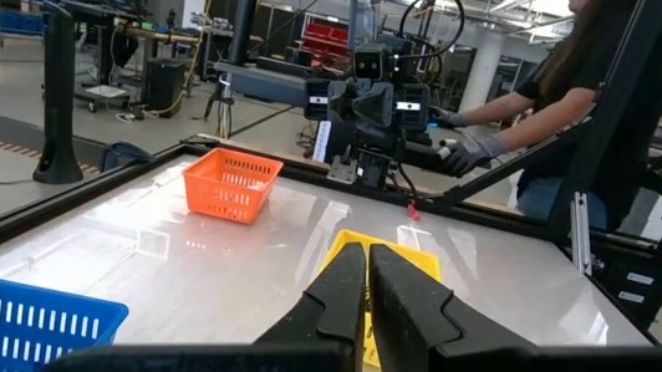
The z-distance from the camera to the spot at (x=174, y=332) is 329 millimetres.
Of the spot at (x=271, y=162) and the spot at (x=8, y=232), nearest the camera position is the spot at (x=8, y=232).
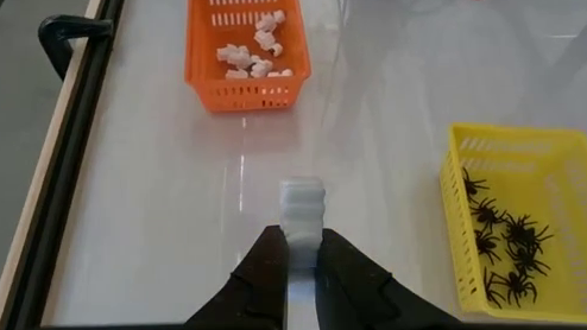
The z-distance from the camera to the spot at (x=21, y=49) is 1652 millimetres.
Of the spot at (x=403, y=191) and the spot at (x=6, y=240), nearest the camera position is the spot at (x=403, y=191).
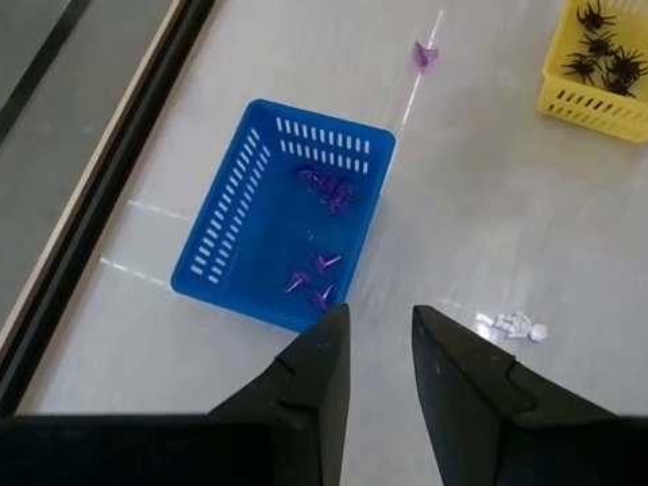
The z-distance from the camera to the spot at (x=84, y=272) is 366 millimetres.
Of the spot at (x=4, y=192) and the spot at (x=527, y=92), nearest the camera position is the spot at (x=527, y=92).
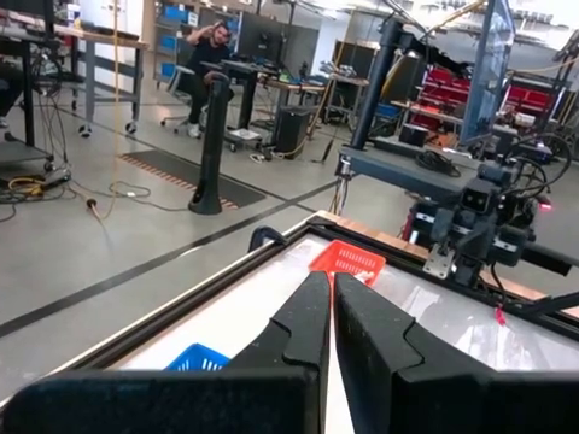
The z-distance from the camera to the spot at (x=232, y=160) is 4520 millimetres.
Of the spot at (x=180, y=181) and the spot at (x=261, y=136), nearest the camera position is the spot at (x=180, y=181).
